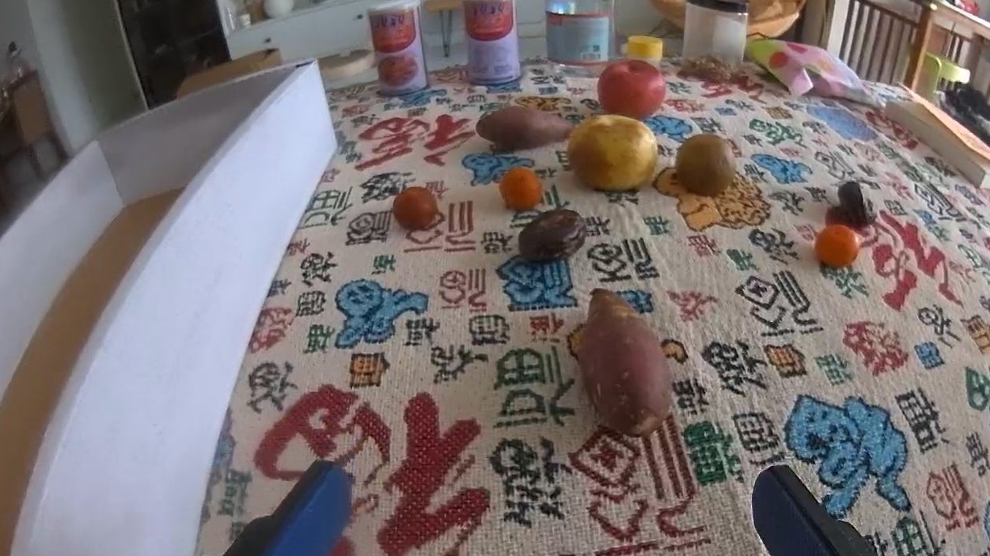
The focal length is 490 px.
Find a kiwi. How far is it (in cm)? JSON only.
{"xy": [706, 164], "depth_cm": 33.2}
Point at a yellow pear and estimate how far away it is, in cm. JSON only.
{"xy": [612, 153], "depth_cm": 32.3}
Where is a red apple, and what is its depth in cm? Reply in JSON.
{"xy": [632, 88], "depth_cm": 41.3}
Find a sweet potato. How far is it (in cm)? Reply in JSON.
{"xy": [624, 372], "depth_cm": 19.8}
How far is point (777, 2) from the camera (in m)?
1.460
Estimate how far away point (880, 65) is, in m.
1.589
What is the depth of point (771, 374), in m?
0.237
